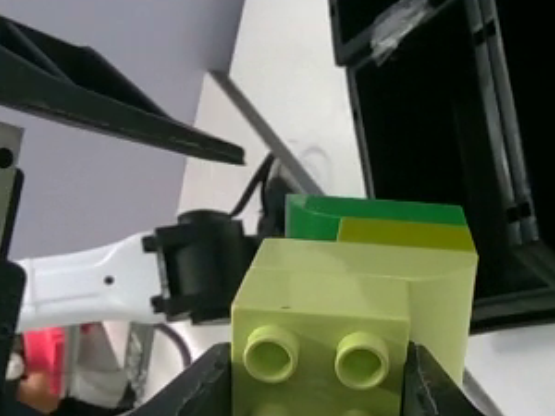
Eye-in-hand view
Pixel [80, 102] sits 0.162m from the camera.
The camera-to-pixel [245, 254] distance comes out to 0.585m.
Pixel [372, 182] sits 0.437m from the camera.
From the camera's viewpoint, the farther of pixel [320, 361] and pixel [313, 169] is pixel [313, 169].
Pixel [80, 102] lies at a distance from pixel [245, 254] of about 0.428m.
